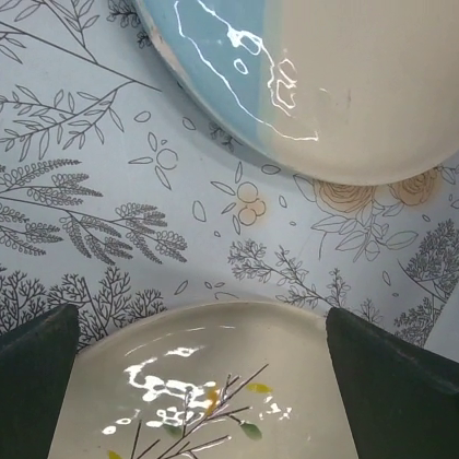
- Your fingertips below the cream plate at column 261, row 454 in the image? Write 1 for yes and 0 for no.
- 0.
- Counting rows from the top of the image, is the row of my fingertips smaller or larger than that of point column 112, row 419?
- The row number is smaller for the fingertips.
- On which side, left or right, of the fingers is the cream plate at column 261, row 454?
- I'm going with right.
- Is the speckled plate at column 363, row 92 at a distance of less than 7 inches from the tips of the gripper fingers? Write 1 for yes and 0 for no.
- 1
